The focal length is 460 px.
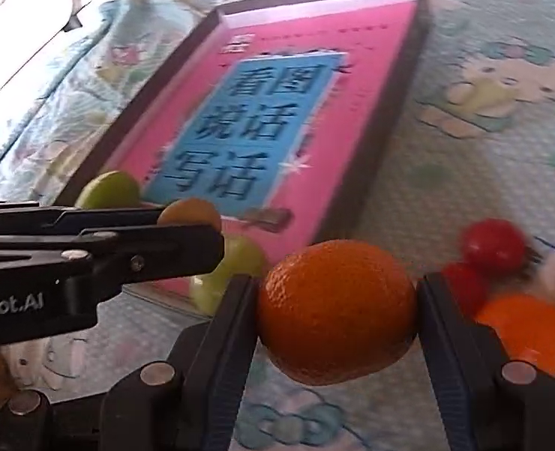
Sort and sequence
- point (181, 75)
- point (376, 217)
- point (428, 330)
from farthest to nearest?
point (181, 75)
point (376, 217)
point (428, 330)

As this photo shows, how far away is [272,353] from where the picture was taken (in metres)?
0.112

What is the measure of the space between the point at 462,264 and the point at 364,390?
7.3 centimetres

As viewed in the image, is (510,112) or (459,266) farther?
(510,112)

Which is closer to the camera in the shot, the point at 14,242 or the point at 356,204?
the point at 14,242

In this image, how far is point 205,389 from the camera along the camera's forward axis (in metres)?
0.081

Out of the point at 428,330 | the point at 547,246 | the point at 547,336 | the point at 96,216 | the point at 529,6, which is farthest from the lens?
the point at 529,6

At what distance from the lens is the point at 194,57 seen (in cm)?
42.7

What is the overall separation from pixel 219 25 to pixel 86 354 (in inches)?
13.50

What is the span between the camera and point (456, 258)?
211 mm

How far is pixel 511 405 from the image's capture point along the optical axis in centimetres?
7.0

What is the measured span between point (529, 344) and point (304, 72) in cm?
27.2

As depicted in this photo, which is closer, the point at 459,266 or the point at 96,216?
the point at 96,216

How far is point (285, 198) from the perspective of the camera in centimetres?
27.5

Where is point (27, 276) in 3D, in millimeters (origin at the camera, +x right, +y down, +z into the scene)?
(-56, 13, 92)

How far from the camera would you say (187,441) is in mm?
71

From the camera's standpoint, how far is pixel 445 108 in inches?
10.73

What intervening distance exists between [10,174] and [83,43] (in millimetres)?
286

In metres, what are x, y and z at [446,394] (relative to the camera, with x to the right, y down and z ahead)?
(0.032, 0.035, 0.083)

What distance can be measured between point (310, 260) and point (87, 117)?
1.448 ft

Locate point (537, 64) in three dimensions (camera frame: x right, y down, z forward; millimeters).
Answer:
(176, -108, 264)

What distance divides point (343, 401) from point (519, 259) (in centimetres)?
10.1

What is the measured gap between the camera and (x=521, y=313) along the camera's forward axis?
6.29 inches
